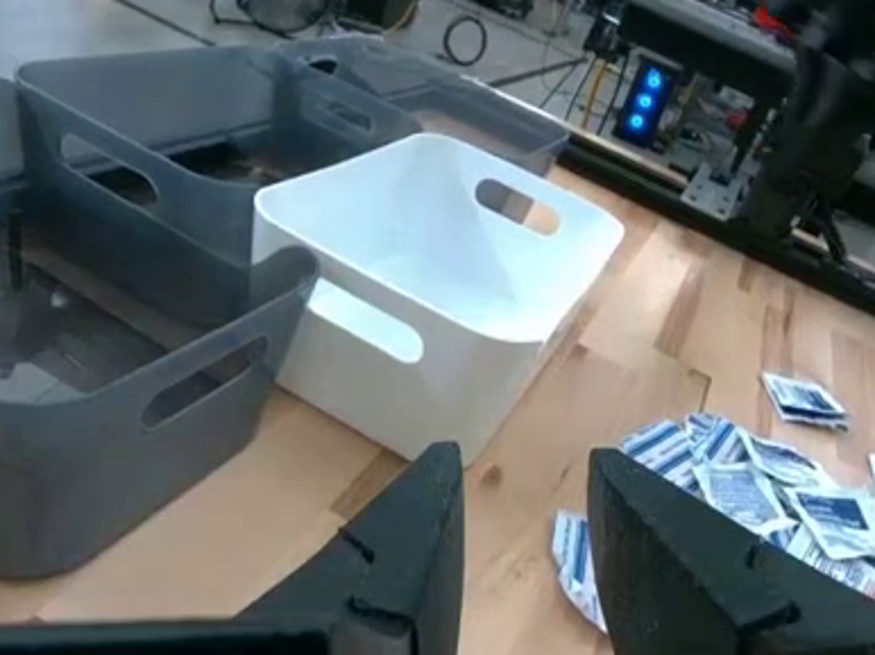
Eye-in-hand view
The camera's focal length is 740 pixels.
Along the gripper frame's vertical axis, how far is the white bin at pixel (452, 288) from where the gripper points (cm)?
8cm down
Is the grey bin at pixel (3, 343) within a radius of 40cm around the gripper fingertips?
yes
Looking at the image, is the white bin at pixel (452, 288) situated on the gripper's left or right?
left
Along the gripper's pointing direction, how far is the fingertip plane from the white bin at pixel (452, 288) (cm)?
approx. 36cm
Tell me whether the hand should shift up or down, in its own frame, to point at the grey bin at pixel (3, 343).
down
